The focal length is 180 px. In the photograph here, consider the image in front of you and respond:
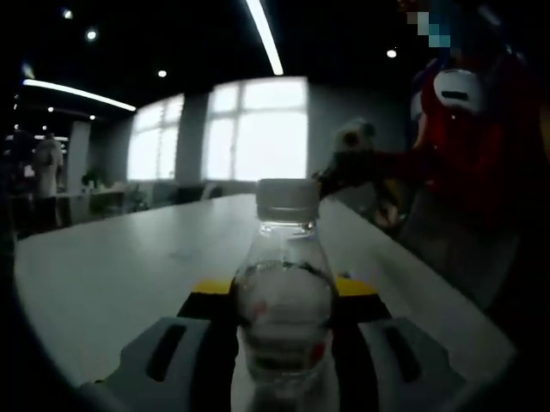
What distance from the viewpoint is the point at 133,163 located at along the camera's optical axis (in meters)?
3.11

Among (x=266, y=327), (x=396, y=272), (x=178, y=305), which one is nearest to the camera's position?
(x=266, y=327)

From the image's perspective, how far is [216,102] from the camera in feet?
8.99

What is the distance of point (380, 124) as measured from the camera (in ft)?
7.69

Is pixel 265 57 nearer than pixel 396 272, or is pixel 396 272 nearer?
pixel 396 272

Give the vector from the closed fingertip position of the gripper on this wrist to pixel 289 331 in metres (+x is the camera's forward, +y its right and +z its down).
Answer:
(-0.050, 0.006, 0.015)

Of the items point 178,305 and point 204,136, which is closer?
point 178,305

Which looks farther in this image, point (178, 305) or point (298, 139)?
point (298, 139)

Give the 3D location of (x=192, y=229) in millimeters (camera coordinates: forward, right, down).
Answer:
(591, -322, 103)

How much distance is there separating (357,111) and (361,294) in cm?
294.0

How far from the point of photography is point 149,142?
300.8cm

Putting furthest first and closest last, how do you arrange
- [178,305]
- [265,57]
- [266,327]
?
1. [265,57]
2. [178,305]
3. [266,327]

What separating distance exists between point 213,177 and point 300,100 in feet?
6.17

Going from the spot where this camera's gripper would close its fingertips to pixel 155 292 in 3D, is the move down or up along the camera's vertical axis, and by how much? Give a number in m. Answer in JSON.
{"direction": "down", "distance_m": 0.095}

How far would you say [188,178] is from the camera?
293.3 cm

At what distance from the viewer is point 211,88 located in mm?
2725

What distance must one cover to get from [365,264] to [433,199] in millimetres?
295

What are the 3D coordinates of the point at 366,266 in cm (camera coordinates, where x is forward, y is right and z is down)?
(36.0, 19.0, 14.8)

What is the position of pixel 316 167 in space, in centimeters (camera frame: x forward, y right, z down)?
(261.9, 50.8, -48.8)

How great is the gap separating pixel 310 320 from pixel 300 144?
107.28 inches

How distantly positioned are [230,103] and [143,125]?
2.33 meters

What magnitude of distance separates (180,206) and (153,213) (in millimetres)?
299

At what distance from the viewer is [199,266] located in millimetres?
331

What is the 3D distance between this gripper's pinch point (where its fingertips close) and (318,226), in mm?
649

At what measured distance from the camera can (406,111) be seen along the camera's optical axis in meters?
2.22

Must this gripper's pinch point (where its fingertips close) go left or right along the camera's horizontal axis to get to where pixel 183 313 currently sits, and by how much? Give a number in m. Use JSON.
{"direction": "left", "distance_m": 0.044}

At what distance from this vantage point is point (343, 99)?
2.41 metres
